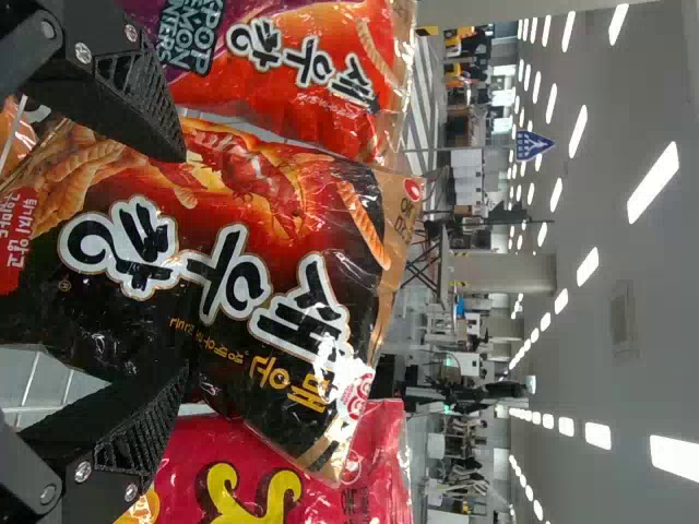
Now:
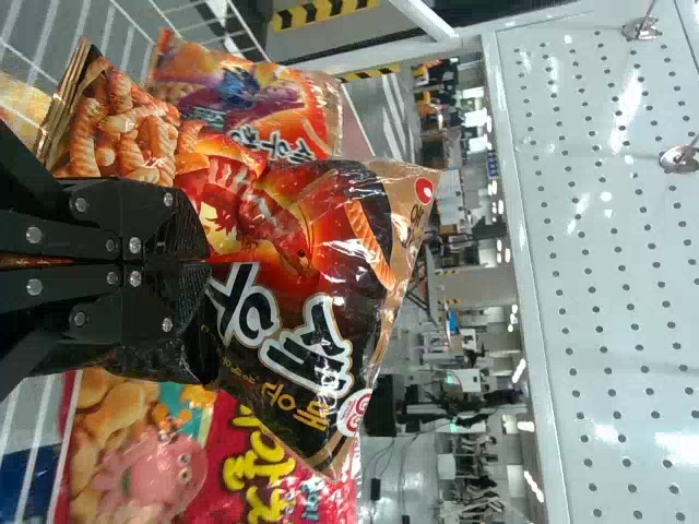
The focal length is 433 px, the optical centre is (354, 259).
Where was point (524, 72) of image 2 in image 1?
out of view
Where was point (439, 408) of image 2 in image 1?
[438, 394]
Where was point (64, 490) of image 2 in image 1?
out of view
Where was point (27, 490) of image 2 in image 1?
out of view
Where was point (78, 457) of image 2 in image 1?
out of view
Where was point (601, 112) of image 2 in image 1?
out of view
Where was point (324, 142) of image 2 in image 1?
[389, 67]
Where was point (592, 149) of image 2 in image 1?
out of view
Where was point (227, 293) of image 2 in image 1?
moved
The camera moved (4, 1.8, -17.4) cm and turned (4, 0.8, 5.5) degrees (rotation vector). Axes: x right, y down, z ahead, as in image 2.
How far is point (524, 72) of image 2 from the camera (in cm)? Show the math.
Same point in image 1: out of view, so can't triangulate
Depth by eye: about 42.2 cm
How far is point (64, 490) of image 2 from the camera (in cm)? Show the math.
Same point in image 1: out of view, so can't triangulate
Depth by eye: about 31.4 cm
